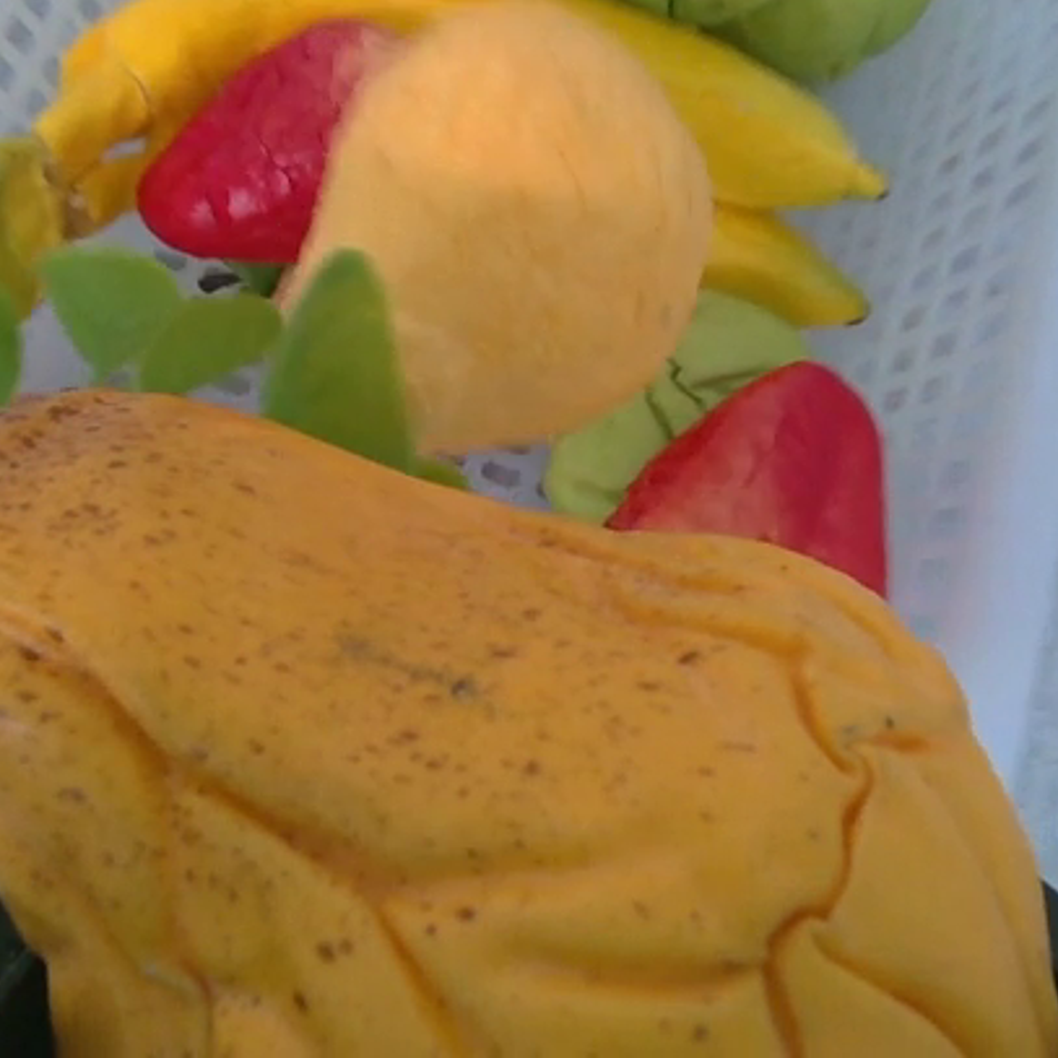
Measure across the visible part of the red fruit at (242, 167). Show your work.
Actual size ≈ 5.5 cm
Edges: (199, 255), (312, 27)
Size in pixels = √((312 − 199)² + (255 − 27)²) = 254 px
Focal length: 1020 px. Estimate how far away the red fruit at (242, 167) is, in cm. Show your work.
Distance from the camera = focal length × actual size ÷ size in pixels = 1020 × 5.5 ÷ 254 = 22.1 cm
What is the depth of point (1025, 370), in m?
0.188
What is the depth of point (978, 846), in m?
0.061
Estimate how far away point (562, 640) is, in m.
0.064
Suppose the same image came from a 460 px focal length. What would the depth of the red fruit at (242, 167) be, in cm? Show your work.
Distance from the camera = focal length × actual size ÷ size in pixels = 460 × 5.5 ÷ 254 = 10.0 cm
